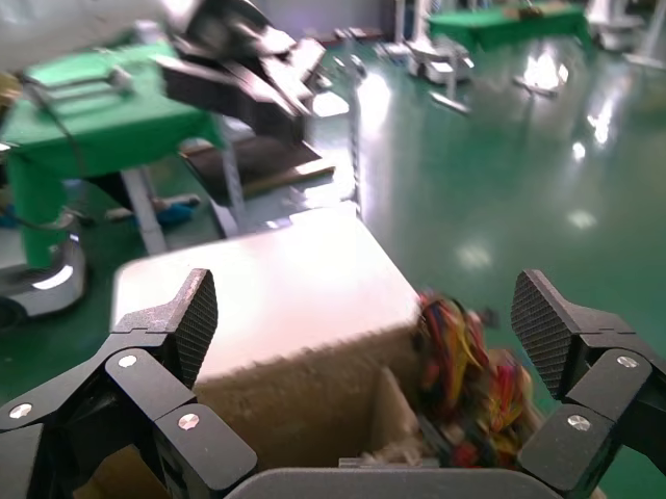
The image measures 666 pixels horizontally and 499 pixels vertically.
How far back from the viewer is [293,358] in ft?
1.395

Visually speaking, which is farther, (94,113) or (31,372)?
(31,372)

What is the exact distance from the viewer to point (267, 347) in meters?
0.788

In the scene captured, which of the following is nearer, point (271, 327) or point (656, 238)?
point (271, 327)

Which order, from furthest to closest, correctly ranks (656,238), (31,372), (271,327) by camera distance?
1. (656,238)
2. (31,372)
3. (271,327)

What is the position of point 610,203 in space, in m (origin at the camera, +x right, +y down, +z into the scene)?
(1.541, -0.258, 2.503)

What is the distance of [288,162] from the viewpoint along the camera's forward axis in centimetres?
194.7

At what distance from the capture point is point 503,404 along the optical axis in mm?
378

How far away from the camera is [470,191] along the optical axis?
2696 millimetres

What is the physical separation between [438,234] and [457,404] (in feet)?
6.457

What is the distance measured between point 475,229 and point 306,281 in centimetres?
164.2

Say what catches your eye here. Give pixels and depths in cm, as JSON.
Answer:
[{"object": "box", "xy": [306, 399], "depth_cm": 44.3}]

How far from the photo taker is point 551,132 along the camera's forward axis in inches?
132.68

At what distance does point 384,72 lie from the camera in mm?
5056

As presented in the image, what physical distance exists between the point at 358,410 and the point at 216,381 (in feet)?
0.503

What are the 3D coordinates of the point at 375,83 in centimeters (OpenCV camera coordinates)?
(43.7, -171.8, 470.8)

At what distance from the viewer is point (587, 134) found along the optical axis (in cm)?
330.5

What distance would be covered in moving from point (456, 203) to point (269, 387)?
233.7 cm
